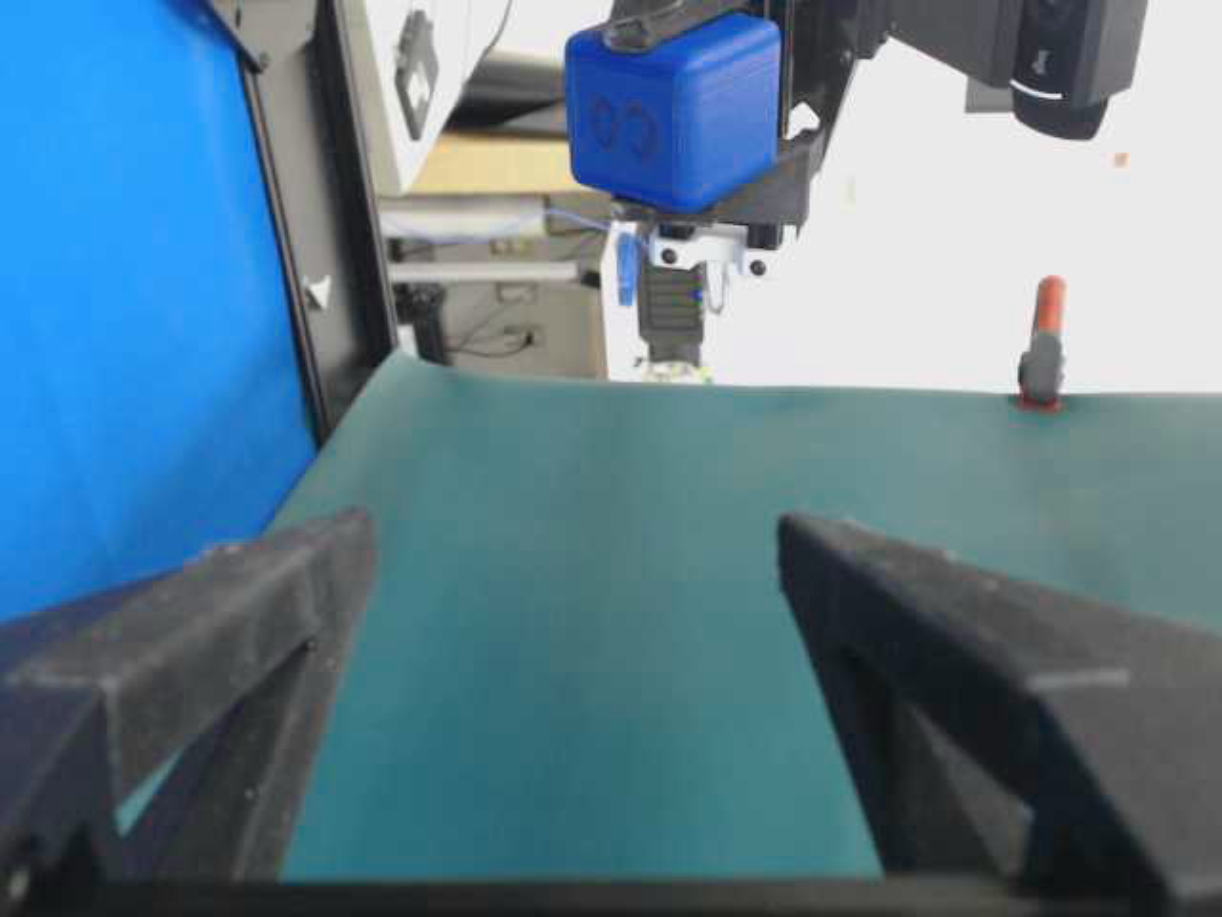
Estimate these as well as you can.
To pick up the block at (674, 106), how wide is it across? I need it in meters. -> 0.056 m.
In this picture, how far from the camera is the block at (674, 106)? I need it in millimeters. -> 293 mm.
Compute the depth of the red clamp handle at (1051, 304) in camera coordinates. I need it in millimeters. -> 965 mm.
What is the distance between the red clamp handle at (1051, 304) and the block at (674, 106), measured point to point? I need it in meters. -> 0.750 m.
